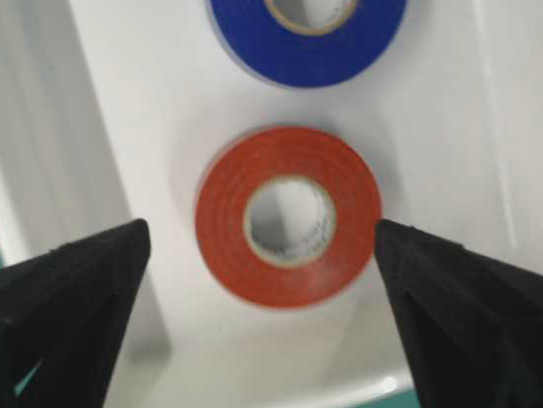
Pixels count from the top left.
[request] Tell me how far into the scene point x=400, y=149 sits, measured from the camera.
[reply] 26.7 centimetres.
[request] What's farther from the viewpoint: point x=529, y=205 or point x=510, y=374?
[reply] Point x=529, y=205.
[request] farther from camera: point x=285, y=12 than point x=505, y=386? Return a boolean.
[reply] True
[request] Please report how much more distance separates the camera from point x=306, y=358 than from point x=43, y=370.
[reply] 14.1 centimetres.
